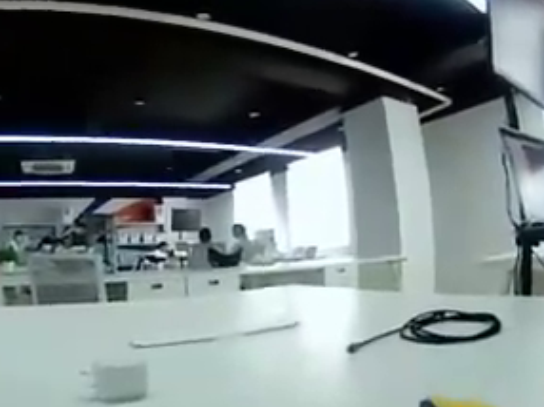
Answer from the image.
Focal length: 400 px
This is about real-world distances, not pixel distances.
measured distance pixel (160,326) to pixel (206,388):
0.381 meters
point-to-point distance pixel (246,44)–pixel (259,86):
0.895 meters
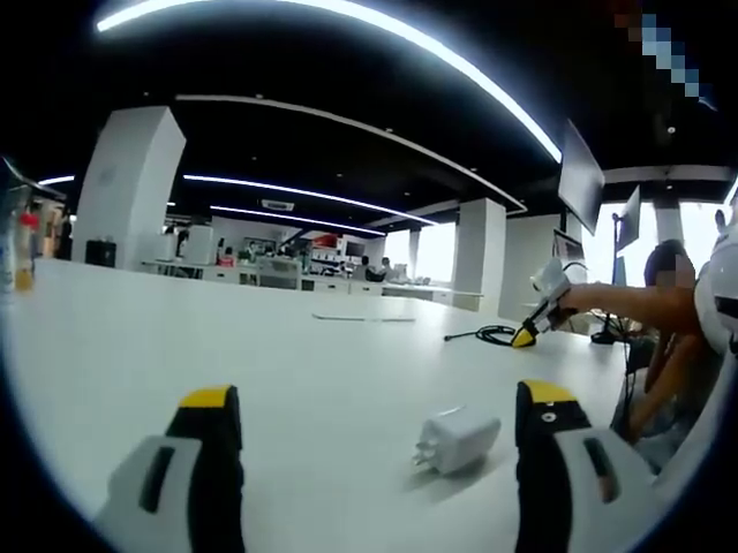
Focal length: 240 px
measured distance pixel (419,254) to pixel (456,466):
6.271 meters
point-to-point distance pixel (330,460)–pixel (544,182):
4.705 meters
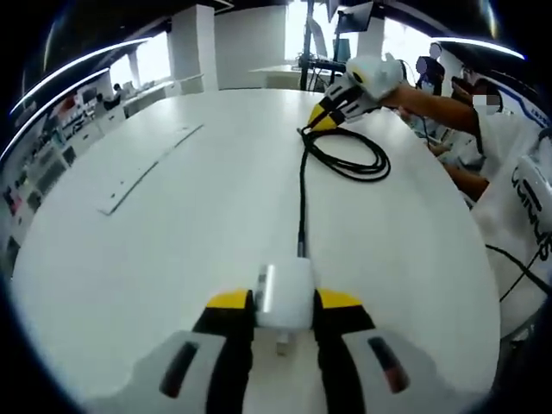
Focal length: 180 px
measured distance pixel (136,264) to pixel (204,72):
4.509 meters
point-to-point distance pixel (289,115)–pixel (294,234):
0.332 meters
